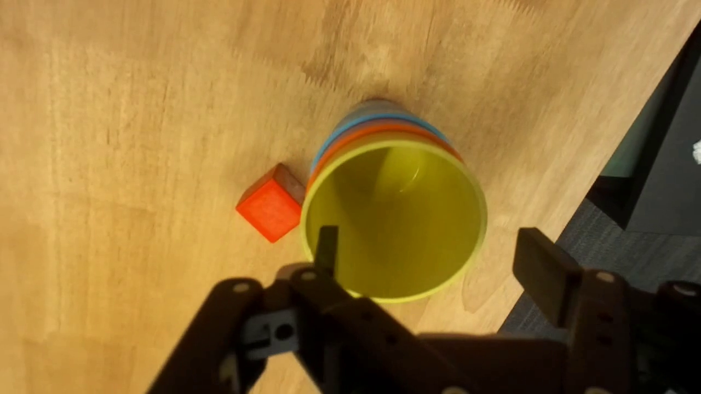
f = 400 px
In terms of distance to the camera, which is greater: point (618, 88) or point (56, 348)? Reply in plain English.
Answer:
Farther: point (56, 348)
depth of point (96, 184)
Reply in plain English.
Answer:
It's 29.4 cm away.
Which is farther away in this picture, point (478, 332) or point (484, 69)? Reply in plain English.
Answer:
Point (478, 332), by depth.
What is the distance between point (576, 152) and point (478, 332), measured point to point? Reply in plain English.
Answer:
Approximately 17.6 cm.
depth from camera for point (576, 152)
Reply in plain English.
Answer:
Looks like 28.2 cm.
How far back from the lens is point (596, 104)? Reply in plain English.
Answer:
About 26.8 cm.
